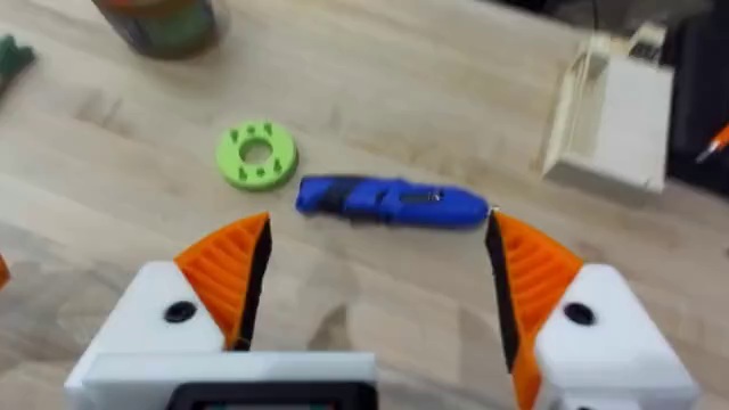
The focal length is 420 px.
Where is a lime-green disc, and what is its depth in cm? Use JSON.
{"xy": [256, 177], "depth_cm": 46.0}
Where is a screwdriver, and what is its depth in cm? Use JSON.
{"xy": [712, 152], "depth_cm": 45.4}
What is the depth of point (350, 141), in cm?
50.9
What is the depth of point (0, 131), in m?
0.48
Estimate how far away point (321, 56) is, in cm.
56.4
